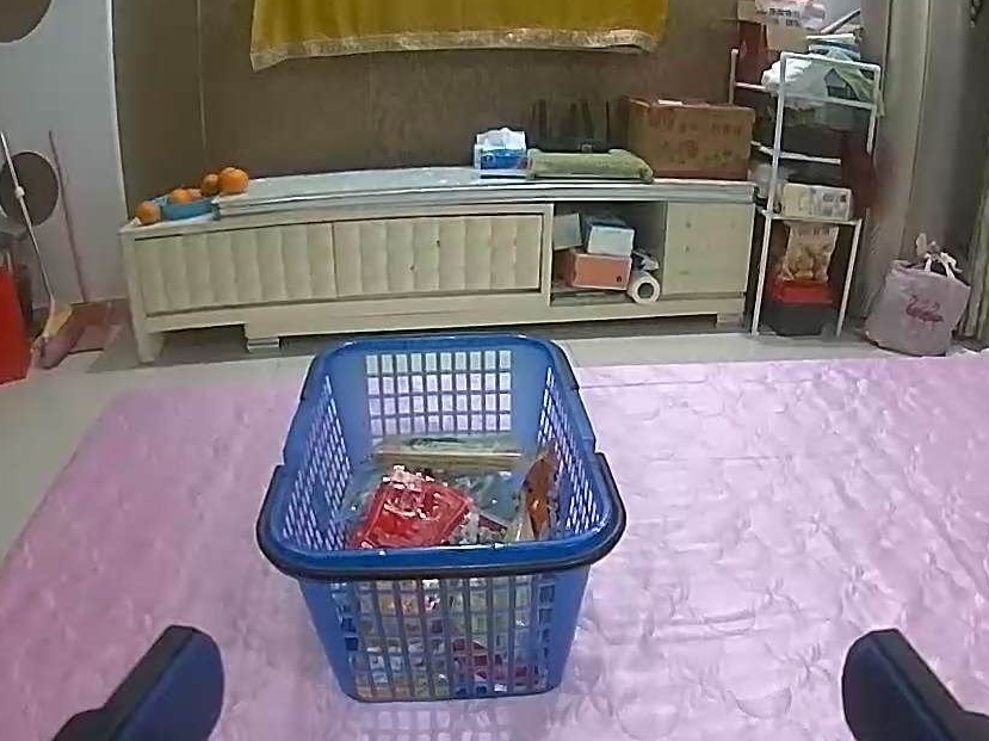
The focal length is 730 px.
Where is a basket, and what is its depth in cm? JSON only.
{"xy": [420, 624], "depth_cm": 34.9}
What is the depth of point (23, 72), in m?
1.612
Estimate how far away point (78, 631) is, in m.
0.414
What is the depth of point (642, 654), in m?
0.428
